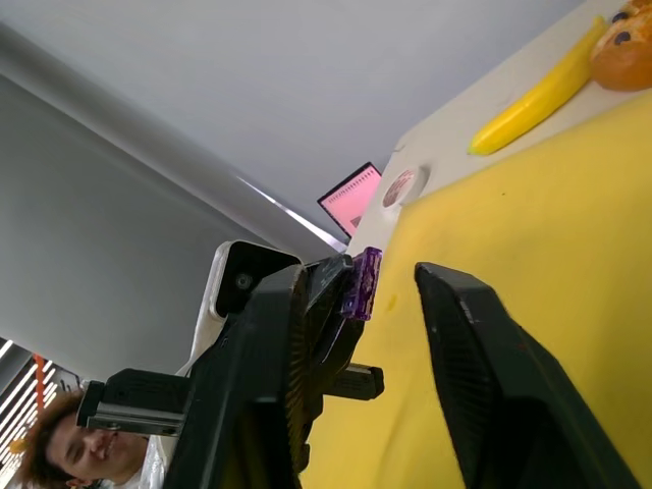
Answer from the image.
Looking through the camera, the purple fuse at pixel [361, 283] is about 11.3cm away.
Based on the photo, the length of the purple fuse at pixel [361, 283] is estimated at 2.1cm.
